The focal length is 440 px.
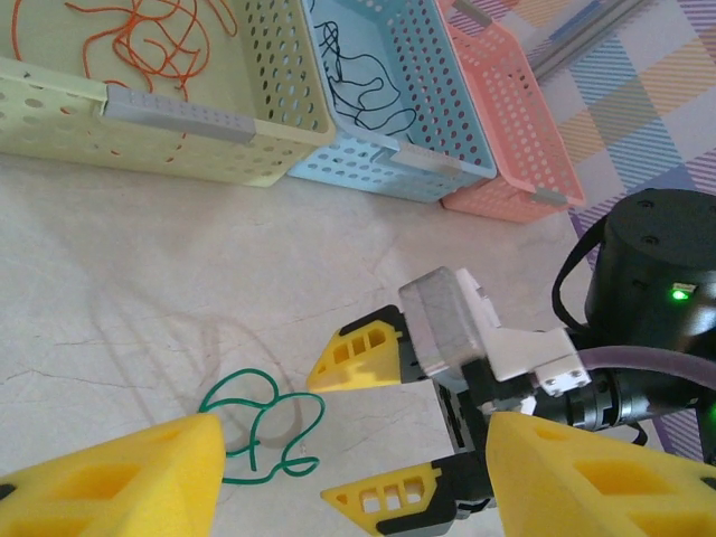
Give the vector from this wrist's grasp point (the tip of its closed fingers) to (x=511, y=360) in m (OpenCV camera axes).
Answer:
(0.057, -0.002, 0.067)

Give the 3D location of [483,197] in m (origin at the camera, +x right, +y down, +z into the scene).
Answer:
(0.146, -0.080, 0.486)

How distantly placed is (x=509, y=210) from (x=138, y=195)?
1.387ft

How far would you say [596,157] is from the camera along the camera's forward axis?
30.70 inches

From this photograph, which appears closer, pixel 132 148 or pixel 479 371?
pixel 479 371

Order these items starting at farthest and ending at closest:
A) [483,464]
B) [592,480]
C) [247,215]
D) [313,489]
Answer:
[247,215] → [313,489] → [483,464] → [592,480]

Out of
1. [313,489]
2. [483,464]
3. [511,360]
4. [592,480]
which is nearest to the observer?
[592,480]

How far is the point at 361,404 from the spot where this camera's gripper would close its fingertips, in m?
0.25

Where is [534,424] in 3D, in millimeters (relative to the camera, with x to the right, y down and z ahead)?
(34, 29, 82)

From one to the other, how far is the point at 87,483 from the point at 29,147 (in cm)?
24.6

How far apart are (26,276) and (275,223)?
0.17m

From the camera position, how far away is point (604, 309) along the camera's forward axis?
20.0 centimetres

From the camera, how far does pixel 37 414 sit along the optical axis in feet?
0.70

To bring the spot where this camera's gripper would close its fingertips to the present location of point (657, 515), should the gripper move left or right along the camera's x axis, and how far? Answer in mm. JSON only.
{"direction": "right", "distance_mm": 40}

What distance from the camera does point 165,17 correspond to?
351 millimetres

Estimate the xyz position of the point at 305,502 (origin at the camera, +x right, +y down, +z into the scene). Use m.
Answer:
(-0.029, 0.149, 0.279)

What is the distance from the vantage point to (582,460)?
7.0cm

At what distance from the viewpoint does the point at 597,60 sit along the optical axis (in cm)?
78.2

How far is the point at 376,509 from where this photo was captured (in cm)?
21.3

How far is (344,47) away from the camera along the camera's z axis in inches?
19.70

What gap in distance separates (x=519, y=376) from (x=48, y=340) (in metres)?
0.23

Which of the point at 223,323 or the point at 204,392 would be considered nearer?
the point at 204,392

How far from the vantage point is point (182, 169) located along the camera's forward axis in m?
0.30

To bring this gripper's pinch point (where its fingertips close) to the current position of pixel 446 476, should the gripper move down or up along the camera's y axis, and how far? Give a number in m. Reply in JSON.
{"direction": "down", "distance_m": 0.058}

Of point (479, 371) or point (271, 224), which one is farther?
point (271, 224)

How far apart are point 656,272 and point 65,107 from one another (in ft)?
0.91

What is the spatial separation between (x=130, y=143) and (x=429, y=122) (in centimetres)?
33.8
